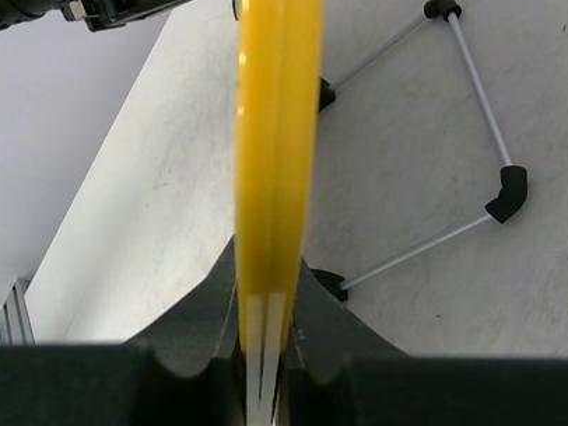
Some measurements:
How distant is the spot at pixel (431, 38) from the spot at pixel (563, 384)?
a: 317 mm
b: 687 mm
a
Give me the depth of the spot at pixel (122, 287).
a: 1391 mm
b: 524 mm
c: 853 mm
b
Who's closer to the camera, the spot at pixel (284, 338) or the spot at pixel (55, 166)?
a: the spot at pixel (55, 166)
b: the spot at pixel (284, 338)
b
I need the actual distance from the spot at pixel (77, 292) to the spot at pixel (55, 166), not the on-screen one.
a: 251 mm
b: 666 mm
c: 154 mm
d: 409 mm
a
the spot at pixel (335, 182) or the spot at pixel (563, 384) nearer to camera
a: the spot at pixel (563, 384)
b: the spot at pixel (335, 182)
a
Quick check: how far is the spot at pixel (284, 338) from the spot at pixel (122, 287)?
a: 469 mm
b: 282 mm
a
At what distance from the camera does the spot at pixel (431, 38) appear?
a: 581 mm
b: 320 mm
b
